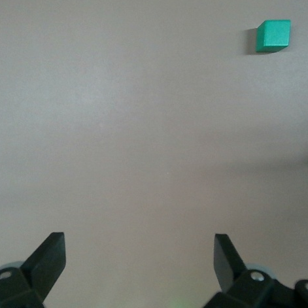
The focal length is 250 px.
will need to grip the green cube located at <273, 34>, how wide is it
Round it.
6cm

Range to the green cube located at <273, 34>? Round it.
50cm

